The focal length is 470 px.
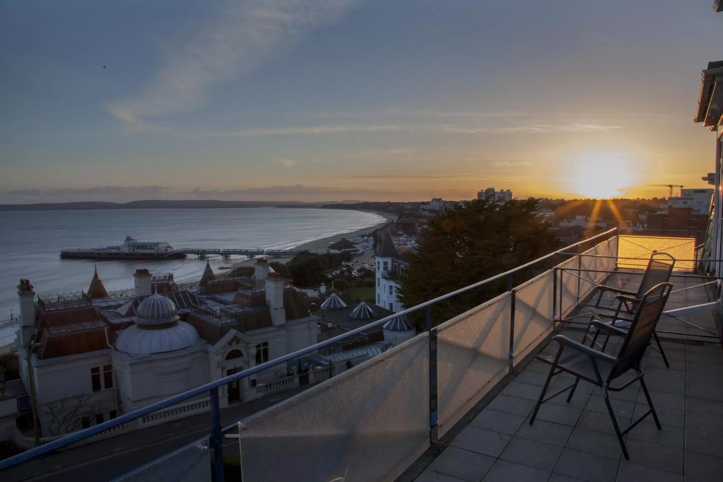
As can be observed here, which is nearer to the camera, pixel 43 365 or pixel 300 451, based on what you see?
pixel 300 451

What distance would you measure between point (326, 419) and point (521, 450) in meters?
1.51

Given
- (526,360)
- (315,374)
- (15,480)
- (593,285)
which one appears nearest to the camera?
(526,360)

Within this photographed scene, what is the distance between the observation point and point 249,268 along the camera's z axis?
6094 centimetres

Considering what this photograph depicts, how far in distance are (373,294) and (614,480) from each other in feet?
146

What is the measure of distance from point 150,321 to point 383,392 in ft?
57.6

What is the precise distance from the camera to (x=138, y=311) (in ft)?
59.3

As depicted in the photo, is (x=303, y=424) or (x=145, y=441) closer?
(x=303, y=424)

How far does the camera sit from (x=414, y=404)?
8.88 feet

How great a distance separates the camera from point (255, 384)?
18.4 meters

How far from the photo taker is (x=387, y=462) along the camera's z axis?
251cm

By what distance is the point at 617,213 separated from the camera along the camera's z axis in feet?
110

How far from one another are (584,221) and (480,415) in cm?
4060

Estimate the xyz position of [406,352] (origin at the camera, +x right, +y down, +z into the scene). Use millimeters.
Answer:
(249, 610, 2580)

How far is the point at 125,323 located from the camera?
20359 mm

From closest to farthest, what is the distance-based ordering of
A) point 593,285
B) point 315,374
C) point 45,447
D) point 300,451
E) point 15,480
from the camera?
point 45,447, point 300,451, point 15,480, point 593,285, point 315,374

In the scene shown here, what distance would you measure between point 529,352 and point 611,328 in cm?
125

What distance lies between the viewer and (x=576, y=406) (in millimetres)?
3477

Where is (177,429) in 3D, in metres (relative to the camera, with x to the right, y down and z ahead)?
(-5.77, 5.90, 14.73)

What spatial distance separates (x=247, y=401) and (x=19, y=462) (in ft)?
58.9

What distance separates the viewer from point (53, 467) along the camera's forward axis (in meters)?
10.9

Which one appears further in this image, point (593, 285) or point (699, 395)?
point (593, 285)

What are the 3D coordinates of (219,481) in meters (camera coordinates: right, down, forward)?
(-0.47, 0.79, 1.55)
